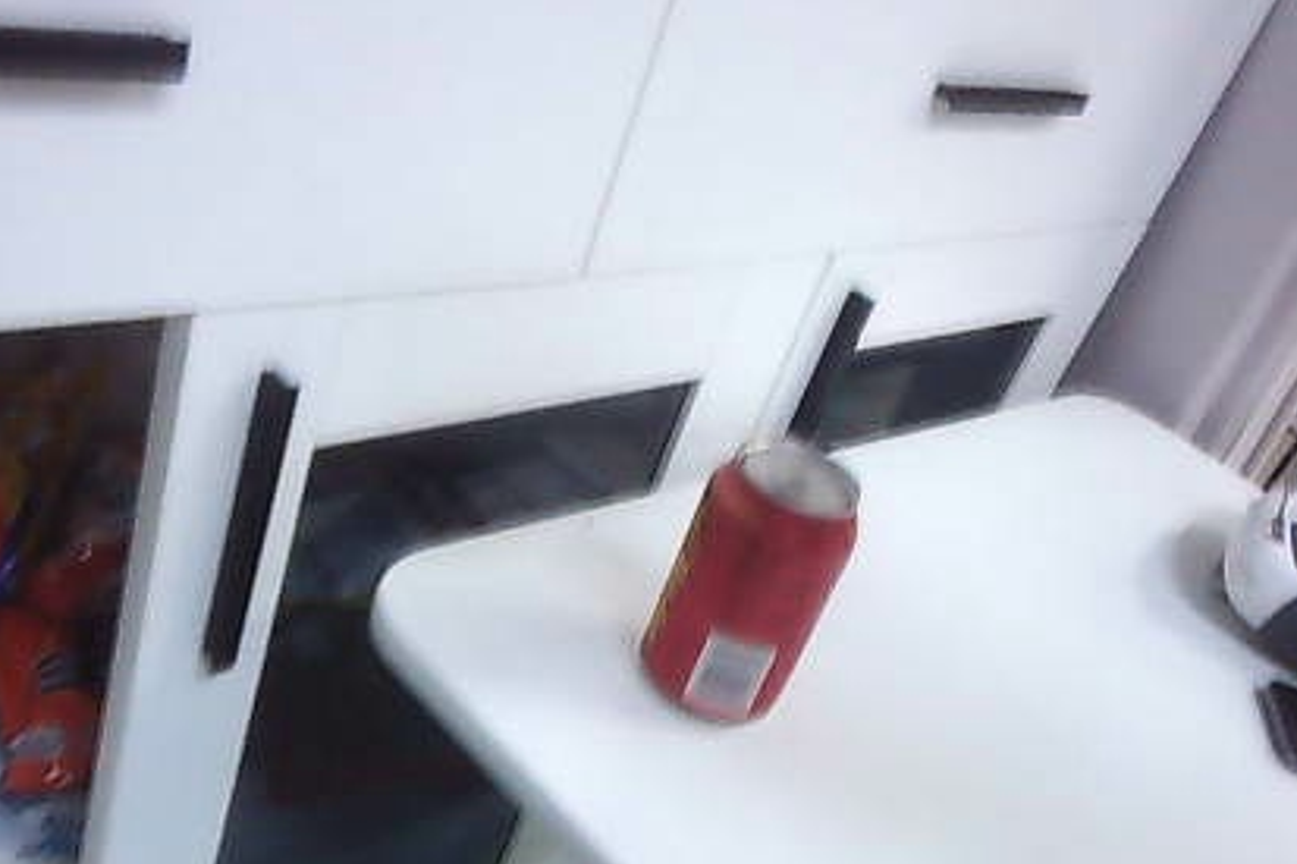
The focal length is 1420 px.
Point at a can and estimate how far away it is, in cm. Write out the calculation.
Location: (770, 532)
Edge pixels: (685, 704), (812, 451)
Span in the image = sqrt((812 - 685)^2 + (704 - 451)^2) = 283 px
Physical span: about 11.7 cm
Distance = focal length * physical span / span in the image = 1420 * 11.7 / 283 = 58.7 cm
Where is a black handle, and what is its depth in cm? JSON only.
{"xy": [274, 397], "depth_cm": 55.7}
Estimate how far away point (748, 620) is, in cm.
57.1
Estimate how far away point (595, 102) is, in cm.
58.8
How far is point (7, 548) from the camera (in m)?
0.823
